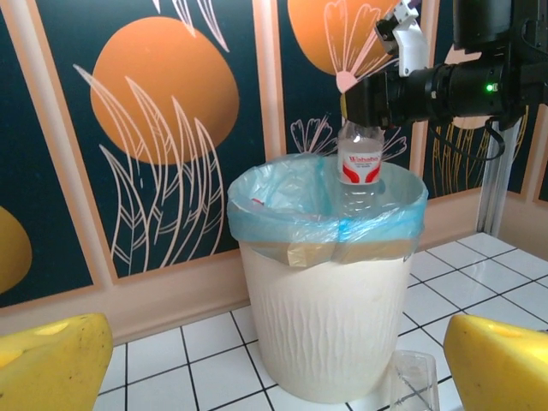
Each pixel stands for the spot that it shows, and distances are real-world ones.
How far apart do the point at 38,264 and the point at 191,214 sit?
0.867 feet

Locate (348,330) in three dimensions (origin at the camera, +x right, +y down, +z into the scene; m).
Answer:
(0.093, 0.152, 0.414)

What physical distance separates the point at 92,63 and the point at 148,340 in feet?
1.574

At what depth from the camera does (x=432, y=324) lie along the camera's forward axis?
60.9 centimetres

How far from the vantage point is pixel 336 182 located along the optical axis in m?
0.558

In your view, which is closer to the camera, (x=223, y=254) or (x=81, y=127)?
(x=81, y=127)

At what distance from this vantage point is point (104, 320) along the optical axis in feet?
0.299

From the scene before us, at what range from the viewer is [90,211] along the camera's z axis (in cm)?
56.6

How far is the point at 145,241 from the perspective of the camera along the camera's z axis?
619 millimetres

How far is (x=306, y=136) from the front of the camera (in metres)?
0.665

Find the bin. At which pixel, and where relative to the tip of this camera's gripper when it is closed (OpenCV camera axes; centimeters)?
(330, 317), offset (6.7, 9.7, 30.9)

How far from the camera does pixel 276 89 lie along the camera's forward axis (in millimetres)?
611

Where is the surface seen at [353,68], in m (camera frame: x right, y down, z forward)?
(0.156, -0.269, 0.652)

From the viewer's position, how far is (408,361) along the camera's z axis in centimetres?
52.9

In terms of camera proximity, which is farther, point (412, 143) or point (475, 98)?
point (412, 143)

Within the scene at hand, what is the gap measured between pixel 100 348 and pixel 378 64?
0.711 m

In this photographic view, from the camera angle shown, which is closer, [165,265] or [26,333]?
[26,333]

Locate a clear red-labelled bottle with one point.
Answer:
(360, 164)

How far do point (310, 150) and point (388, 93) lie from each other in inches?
12.05
